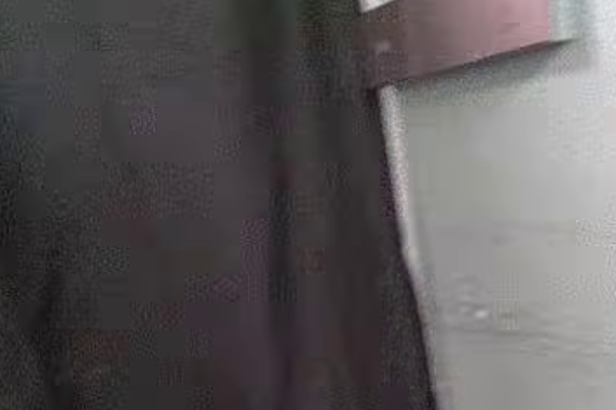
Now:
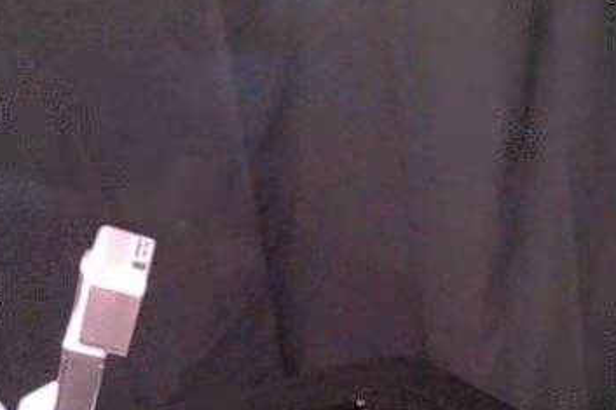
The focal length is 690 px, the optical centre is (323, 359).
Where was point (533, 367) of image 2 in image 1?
out of view
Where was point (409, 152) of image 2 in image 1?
[184, 303]
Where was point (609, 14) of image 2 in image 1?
[338, 170]
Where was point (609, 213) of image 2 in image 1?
[369, 331]
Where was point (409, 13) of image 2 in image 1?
[163, 185]
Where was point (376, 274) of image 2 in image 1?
out of view
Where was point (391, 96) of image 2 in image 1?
[159, 258]
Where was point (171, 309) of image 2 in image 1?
out of view
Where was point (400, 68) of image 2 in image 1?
[163, 233]
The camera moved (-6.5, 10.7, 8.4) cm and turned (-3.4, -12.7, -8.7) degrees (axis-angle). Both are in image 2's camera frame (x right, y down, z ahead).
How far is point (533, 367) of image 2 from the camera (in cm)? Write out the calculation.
Same point in image 1: out of view, so can't triangulate
Depth ≈ 90.9 cm
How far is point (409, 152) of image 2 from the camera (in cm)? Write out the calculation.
Same point in image 1: (184, 303)
Lens distortion: small
Without the rotation = (184, 303) rotated by (3.4, 12.7, 8.7) degrees = (351, 254)
Parallax in y = 254 − 152 = 102 px
Pixels from centre = 254 − 359 = -105 px
Depth = (focal length × move down − pixels from centre × move ahead) / parallax = (690 × 10.7 − (-105) × 8.4) / 102 = (7383 − (-882)) / 102 = 8265 / 102 = 81.0 cm
